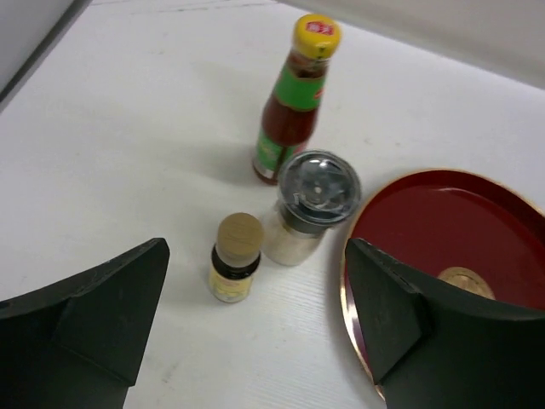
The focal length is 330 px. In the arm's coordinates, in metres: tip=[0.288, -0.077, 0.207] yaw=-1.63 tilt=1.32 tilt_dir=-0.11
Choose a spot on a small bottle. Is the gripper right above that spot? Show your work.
Small bottle: at (290, 111)
Spot straight below the gripper: (227, 310)
Gap right in the picture ~ 0.038 m
Gap up in the picture ~ 0.142 m
Picture right, in the arm's axes = (cos(yaw), sin(yaw)) = (cos(-1.63), sin(-1.63)) = (-0.059, -0.998)
Picture up, in the arm's axes = (-sin(yaw), cos(yaw)) = (0.998, -0.059)
Move = gap right * picture right + gap up * picture up = 0.038 * (-0.059, -0.998) + 0.142 * (0.998, -0.059) = (0.139, -0.046) m
New position = tip + move = (0.288, -0.077) + (0.139, -0.046) = (0.427, -0.123) m
Length of the move = sqrt(0.139**2 + (-0.046)**2) = 0.146 m
Lined up (within 0.02 m)? 0.146 >= 0.02, so no
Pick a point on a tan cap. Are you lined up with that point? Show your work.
Tan cap: at (239, 242)
Spot straight below the gripper: (227, 310)
Gap right in the picture ~ -0.002 m
Gap up in the picture ~ 0.020 m
Picture right, in the arm's axes = (cos(yaw), sin(yaw)) = (cos(-1.63), sin(-1.63)) = (-0.059, -0.998)
Picture up, in the arm's axes = (-sin(yaw), cos(yaw)) = (0.998, -0.059)
Move = gap right * picture right + gap up * picture up = -0.002 * (-0.059, -0.998) + 0.020 * (0.998, -0.059) = (0.020, 0.001) m
New position = tip + move = (0.288, -0.077) + (0.020, 0.001) = (0.308, -0.076) m
Length of the move = sqrt(0.020**2 + 0.001**2) = 0.02002 m
Lined up (within 0.02 m)? 0.02002 >= 0.02, so no
